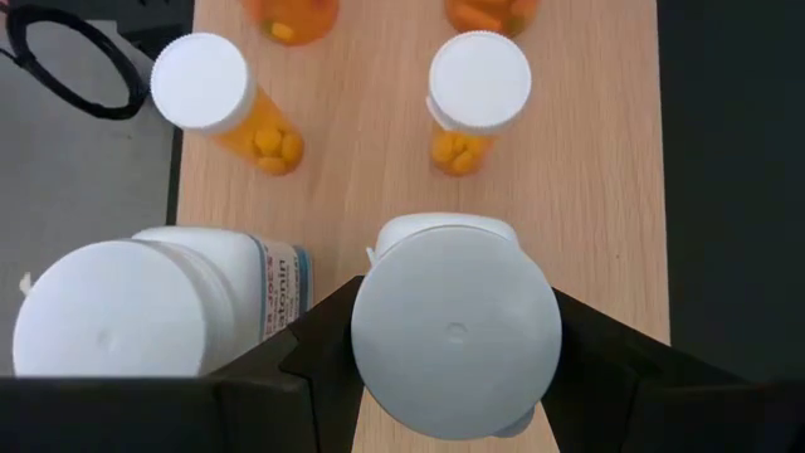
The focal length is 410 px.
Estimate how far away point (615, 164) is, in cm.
16.3
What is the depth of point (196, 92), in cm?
10.8
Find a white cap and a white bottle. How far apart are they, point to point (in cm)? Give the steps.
White cap: pixel (479, 67), depth ≈ 10.5 cm
White bottle: pixel (155, 303), depth ≈ 7.9 cm
Offset across the image ≈ 8.9 cm
Depth offset = 10.5 - 7.9 = 2.6 cm
Straight-line distance = sqrt(offset across the image^2 + depth offset^2) = sqrt(8.9^2 + 2.6^2) = 9.3 cm
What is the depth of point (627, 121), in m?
0.16
